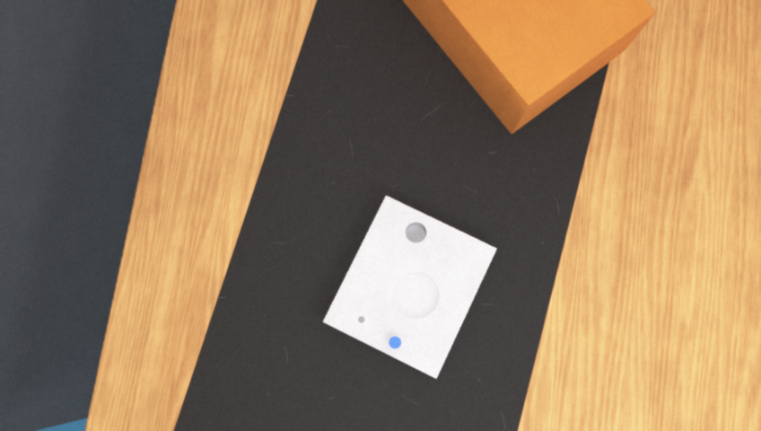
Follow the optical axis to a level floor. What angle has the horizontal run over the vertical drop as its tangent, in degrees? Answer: 10 degrees
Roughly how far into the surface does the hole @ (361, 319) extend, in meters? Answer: 0.009 m
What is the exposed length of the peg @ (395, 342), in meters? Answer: 0.009 m
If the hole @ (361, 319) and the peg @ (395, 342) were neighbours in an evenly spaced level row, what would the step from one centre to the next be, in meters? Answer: 0.041 m
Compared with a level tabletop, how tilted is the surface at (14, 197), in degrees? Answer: 90 degrees
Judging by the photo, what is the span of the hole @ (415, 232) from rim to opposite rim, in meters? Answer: 0.022 m
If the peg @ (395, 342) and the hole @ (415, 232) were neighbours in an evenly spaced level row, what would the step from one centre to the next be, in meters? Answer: 0.115 m
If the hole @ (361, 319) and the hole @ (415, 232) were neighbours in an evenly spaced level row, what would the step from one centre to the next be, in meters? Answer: 0.106 m
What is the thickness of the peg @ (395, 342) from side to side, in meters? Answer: 0.013 m
